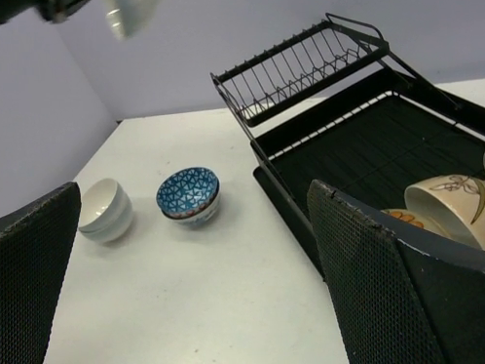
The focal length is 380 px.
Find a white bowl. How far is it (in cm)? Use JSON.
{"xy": [104, 200], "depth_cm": 76.2}
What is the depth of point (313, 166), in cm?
65.1
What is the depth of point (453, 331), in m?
0.07
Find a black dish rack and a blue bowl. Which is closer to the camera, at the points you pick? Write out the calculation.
Black dish rack: at (390, 132), depth ≈ 63.5 cm
Blue bowl: at (191, 188), depth ≈ 74.2 cm
Compare the depths: 63.5 < 74.2
Closer to the camera: black dish rack
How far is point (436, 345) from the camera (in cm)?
7.2
